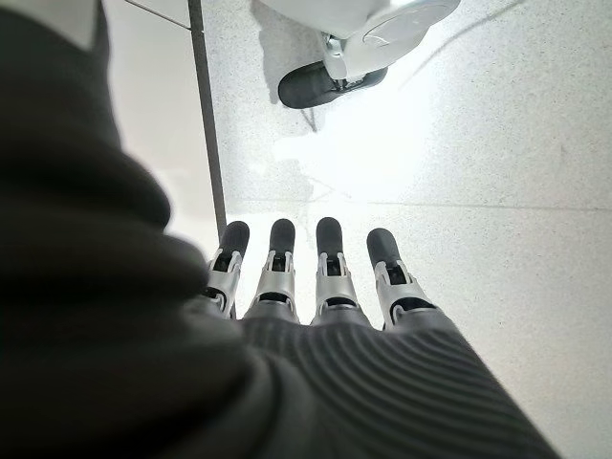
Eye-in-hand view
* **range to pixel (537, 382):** 61.9 cm.
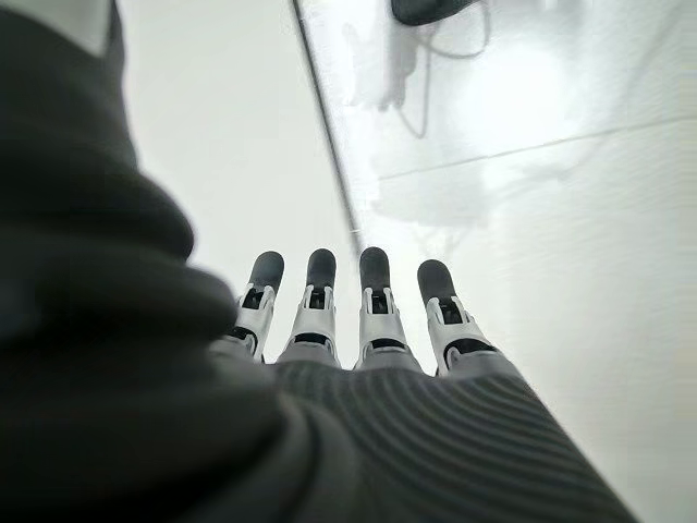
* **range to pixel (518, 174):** 46.2 cm.
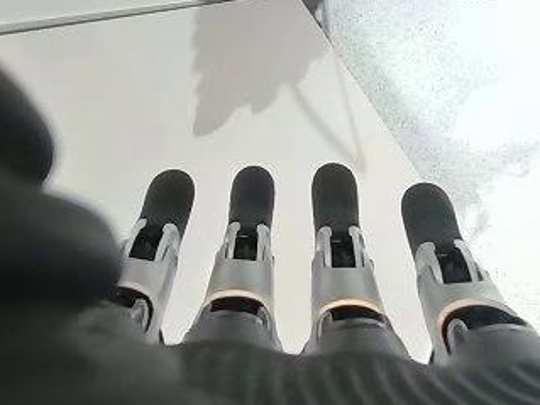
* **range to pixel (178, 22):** 24.0 cm.
